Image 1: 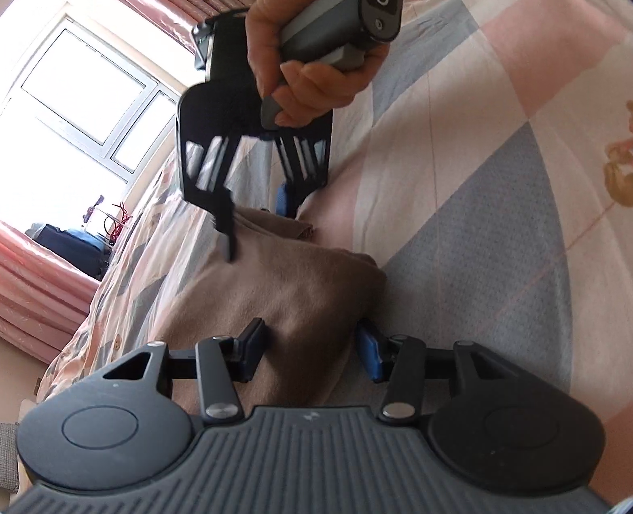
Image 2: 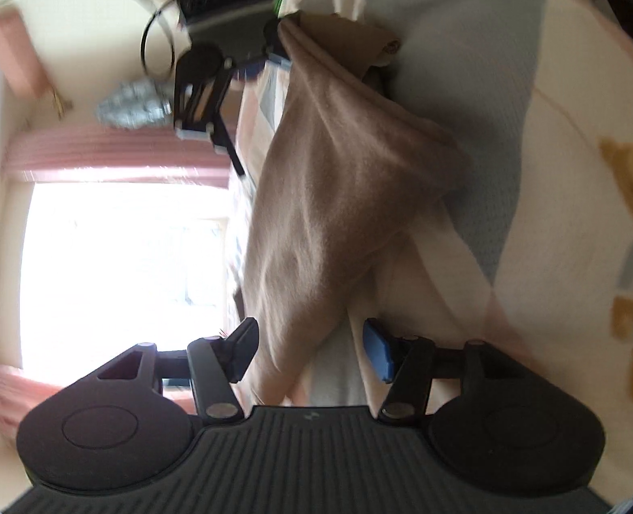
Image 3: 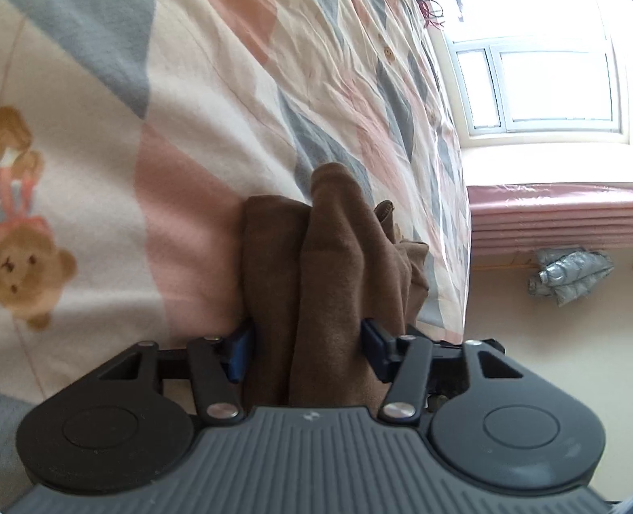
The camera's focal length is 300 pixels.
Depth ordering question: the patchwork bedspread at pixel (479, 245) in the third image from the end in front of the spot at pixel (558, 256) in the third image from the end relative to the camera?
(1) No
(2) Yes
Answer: 1
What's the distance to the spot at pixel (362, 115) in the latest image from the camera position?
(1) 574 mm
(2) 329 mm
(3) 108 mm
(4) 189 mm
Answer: 2
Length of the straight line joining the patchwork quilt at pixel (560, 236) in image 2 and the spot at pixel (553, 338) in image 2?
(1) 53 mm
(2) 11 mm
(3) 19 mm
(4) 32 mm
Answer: 4
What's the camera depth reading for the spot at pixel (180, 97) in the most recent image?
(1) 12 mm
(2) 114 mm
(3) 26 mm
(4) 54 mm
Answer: 2
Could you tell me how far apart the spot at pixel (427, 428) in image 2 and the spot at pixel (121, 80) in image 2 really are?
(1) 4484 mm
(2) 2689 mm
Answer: 2
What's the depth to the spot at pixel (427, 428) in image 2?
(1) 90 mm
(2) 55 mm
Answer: 2
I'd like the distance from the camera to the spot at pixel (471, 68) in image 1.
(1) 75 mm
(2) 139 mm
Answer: 2
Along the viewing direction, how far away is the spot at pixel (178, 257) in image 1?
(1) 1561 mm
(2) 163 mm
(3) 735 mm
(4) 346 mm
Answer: 4
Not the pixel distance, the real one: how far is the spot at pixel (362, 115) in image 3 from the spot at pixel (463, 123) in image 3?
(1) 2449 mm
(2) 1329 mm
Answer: 1
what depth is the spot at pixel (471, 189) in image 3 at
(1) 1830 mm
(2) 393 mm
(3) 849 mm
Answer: 1
